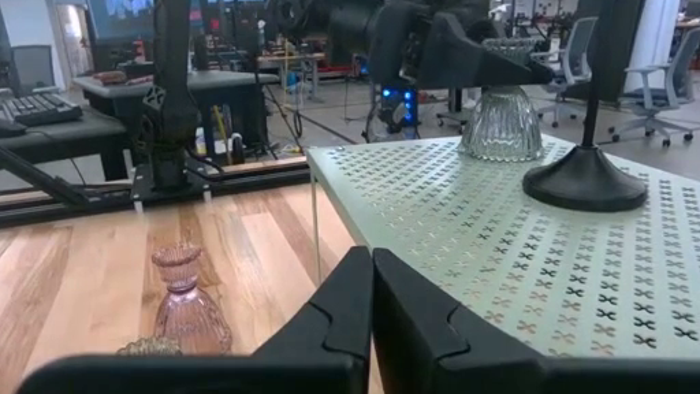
(1) Sideways distance, fingertips to the tall black holder near x=581, y=185? I need it in cm.
Solution: 13.8 cm right
(2) Is the tall black holder near x=581, y=185 still farther away than 29 cm along the line the tool tip is pointing? Return a boolean.
Solution: false
